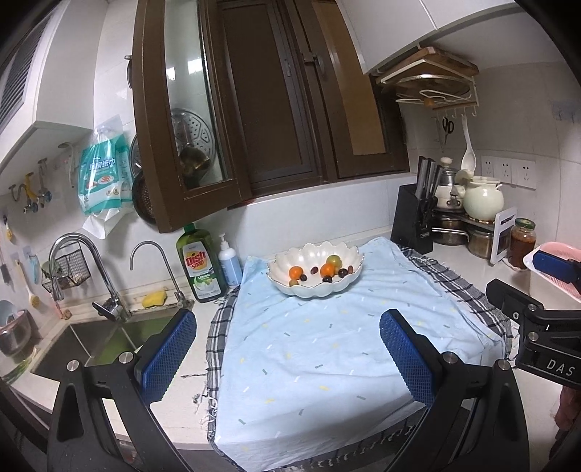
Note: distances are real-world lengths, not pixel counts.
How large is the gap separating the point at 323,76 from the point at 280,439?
1.026 meters

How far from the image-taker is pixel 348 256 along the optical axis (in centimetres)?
67.9

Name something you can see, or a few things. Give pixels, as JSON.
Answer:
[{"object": "sink", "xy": [90, 341]}]

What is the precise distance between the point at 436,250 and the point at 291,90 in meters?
0.822

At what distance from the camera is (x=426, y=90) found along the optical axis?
42.7 cm

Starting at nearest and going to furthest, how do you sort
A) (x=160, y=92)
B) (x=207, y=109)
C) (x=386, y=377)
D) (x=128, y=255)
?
(x=386, y=377) → (x=160, y=92) → (x=207, y=109) → (x=128, y=255)

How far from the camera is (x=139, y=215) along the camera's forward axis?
24.21 inches

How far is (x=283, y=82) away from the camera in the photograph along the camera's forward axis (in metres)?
0.718

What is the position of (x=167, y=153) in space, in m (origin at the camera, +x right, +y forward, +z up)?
(-0.271, 0.417, 0.210)

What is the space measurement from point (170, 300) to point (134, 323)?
17.3 cm

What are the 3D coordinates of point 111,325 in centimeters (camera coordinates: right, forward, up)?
(-65.9, 60.3, -29.5)

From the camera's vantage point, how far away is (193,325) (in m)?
0.104

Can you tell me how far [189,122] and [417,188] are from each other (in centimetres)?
72.7

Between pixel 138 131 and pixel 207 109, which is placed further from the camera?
pixel 207 109

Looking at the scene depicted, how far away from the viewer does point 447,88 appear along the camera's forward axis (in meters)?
0.397

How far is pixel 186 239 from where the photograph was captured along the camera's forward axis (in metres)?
0.602

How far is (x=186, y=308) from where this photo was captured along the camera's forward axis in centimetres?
65.5

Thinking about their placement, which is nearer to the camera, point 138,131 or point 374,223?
point 138,131
